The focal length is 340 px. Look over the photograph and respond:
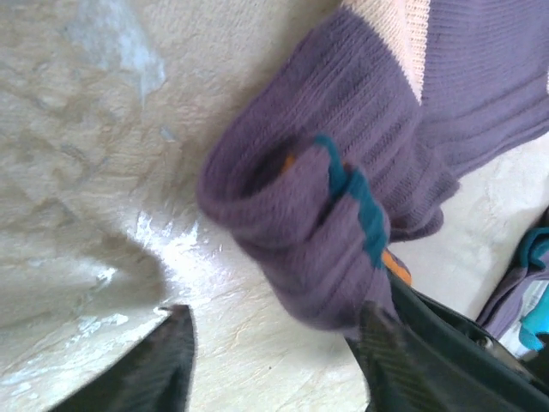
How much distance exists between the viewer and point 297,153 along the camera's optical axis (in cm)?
8.7

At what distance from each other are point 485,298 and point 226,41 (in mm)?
357

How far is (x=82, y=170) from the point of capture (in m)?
0.07

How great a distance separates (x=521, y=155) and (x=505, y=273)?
0.16m

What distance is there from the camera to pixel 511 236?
0.946ft

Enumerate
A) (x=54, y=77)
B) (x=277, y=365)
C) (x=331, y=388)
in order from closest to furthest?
(x=54, y=77), (x=277, y=365), (x=331, y=388)

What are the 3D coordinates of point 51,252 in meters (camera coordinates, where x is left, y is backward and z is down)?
(0.052, -0.078, 0.012)

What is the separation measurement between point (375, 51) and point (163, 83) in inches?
2.20

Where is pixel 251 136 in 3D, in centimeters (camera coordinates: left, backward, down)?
(0.5, -8.6, -1.7)

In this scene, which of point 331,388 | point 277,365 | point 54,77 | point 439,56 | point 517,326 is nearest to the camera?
point 54,77

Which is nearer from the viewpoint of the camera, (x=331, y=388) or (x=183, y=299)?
(x=183, y=299)

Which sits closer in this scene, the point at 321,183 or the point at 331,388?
the point at 321,183

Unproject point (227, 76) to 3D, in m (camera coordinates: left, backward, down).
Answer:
(0.011, -0.085, -0.032)

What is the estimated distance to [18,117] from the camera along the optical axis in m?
0.06

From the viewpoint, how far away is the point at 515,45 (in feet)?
0.46

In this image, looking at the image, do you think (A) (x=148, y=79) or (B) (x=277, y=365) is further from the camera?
(B) (x=277, y=365)

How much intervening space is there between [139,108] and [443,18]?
3.91 inches

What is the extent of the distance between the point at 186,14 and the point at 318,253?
0.06 metres

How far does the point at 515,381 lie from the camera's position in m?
0.11

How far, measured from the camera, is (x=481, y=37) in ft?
0.41

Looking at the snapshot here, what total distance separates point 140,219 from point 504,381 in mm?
124

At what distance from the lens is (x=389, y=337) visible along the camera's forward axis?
70 millimetres

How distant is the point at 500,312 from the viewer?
13.33 inches
